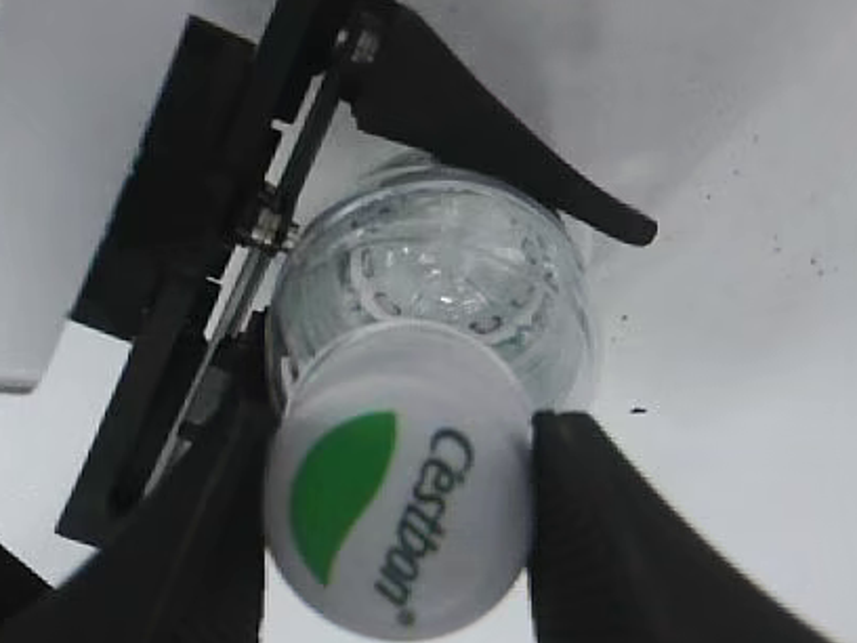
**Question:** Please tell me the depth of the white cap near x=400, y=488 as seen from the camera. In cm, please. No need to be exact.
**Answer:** About 11 centimetres.

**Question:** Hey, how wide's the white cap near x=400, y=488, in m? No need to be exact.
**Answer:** Something like 0.03 metres.

